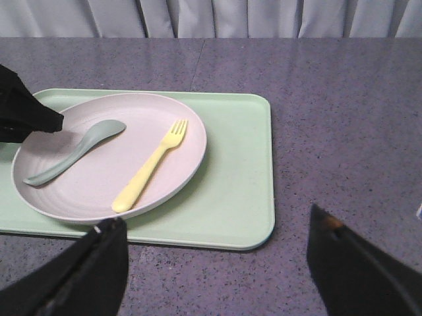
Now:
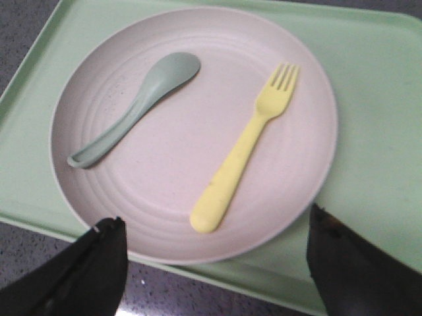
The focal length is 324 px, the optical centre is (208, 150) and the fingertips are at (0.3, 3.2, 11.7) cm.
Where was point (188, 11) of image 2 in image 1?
[118, 96]
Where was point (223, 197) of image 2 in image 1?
[136, 190]
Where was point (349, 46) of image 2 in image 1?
[222, 112]
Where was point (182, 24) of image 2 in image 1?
[114, 104]
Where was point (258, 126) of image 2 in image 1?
[160, 152]
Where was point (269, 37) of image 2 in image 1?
[169, 107]
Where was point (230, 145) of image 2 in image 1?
[143, 165]
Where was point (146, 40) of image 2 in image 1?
[89, 115]
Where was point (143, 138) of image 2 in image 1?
[82, 168]
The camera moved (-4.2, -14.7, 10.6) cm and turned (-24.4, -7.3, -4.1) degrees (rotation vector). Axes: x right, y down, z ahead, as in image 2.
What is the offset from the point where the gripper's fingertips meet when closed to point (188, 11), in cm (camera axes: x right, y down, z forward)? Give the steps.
Match in image 1: (118, 96)
Lens distortion: small
With the camera's turn undone = (118, 96) rotated by (24.4, 7.3, 4.1) degrees = (159, -70)
Parallax in y = -70 - 11 = -81 px
Pixels from centre = -70 - 150 = -220 px
Depth = (focal length × move down - pixels from centre × move ahead) / parallax = (324 × (-14.7) - (-220) × 10.6) / (-81) = (-4762.8 - (-2332)) / (-81) = -2430.8 / (-81) = 30.0 cm
Right of the camera = (x - centre x) × depth / focal length = (188 - 208) × 30.0 / 324 = -1.9 cm
Down from the camera = (y - centre y) × depth / focal length = (11 - 150) × 30.0 / 324 = -12.9 cm
Offset = (right, down, depth) - fingertips = (-1.9, -12.9, 30.0) - (0.3, 3.2, 11.7) = (-2.2, -16.1, 18.3) cm
Between the fingers? no
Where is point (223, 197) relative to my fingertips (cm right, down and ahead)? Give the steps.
Match in image 1: (136, 190)
Lens distortion: small
With the camera's turn undone = (136, 190) rotated by (24.4, 7.3, 4.1) degrees = (179, 45)
Parallax in y = 45 - 197 = -152 px
Pixels from centre = 45 - 150 = -105 px
Depth = (focal length × move down - pixels from centre × move ahead) / parallax = (324 × (-14.7) - (-105) × 10.6) / (-152) = (-4762.8 - (-1113)) / (-152) = -3649.8 / (-152) = 24.0 cm
Right of the camera = (x - centre x) × depth / focal length = (223 - 208) × 24.0 / 324 = 1.1 cm
Down from the camera = (y - centre y) × depth / focal length = (197 - 150) × 24.0 / 324 = 3.5 cm
Offset = (right, down, depth) - fingertips = (1.1, 3.5, 24.0) - (0.3, 3.2, 11.7) = (0.8, 0.3, 12.3) cm
Between the fingers? no
